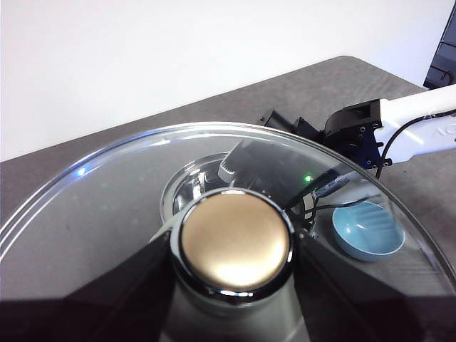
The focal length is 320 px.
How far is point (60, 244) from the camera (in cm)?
16.1
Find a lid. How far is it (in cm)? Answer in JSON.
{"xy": [95, 219], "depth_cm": 17.2}
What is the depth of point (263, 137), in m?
0.209
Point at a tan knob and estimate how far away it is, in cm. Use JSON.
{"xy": [235, 238], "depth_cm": 10.5}
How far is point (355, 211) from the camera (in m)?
0.612
